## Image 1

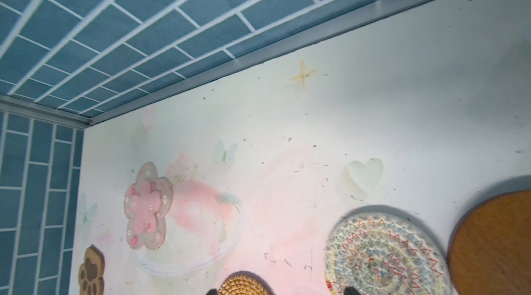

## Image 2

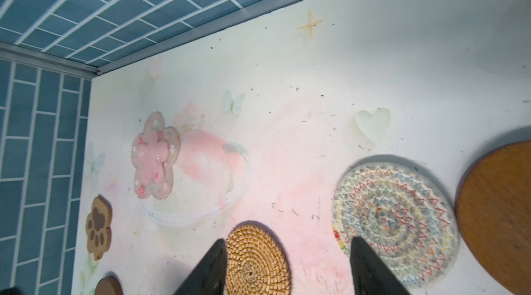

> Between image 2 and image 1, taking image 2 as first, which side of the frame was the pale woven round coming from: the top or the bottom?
the top
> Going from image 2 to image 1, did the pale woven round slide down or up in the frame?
down
